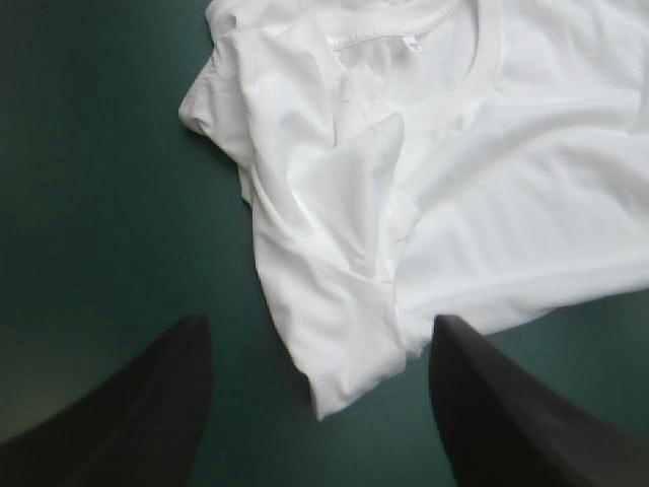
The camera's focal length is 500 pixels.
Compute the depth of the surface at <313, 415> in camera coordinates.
0.343 m

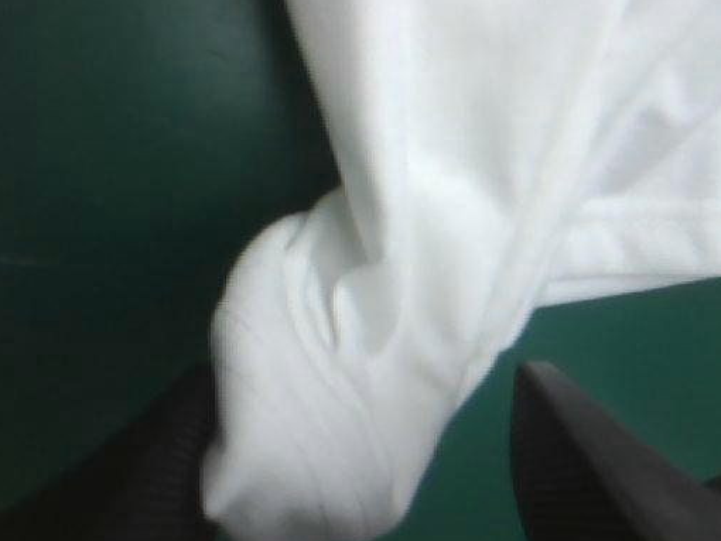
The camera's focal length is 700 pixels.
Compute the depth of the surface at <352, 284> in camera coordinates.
0.121 m

